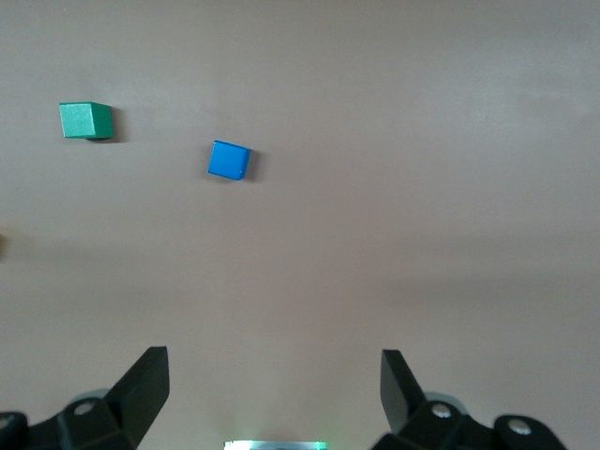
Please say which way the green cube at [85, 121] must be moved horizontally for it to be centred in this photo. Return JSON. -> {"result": "right"}
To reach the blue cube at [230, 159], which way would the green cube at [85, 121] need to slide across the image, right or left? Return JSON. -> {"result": "right"}
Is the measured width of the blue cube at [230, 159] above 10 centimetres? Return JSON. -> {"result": false}
